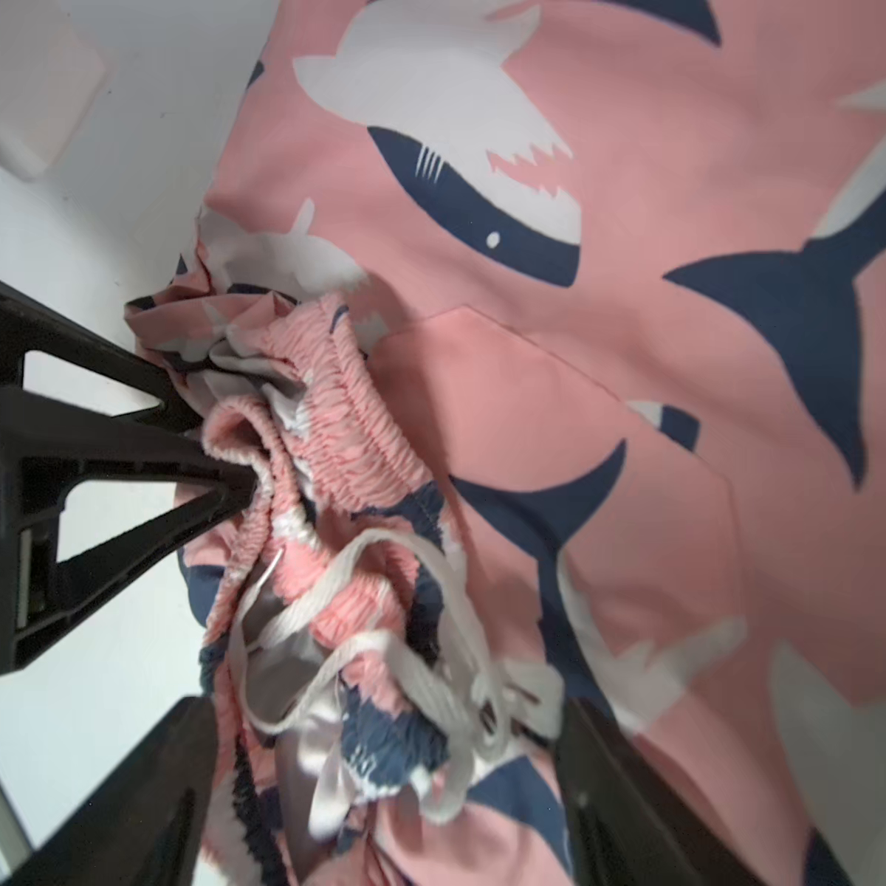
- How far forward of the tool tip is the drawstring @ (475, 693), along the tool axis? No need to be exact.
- 29 millimetres
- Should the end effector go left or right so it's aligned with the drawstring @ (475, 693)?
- Right
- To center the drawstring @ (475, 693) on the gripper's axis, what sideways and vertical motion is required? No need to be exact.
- Right by 25 millimetres; down by 29 millimetres
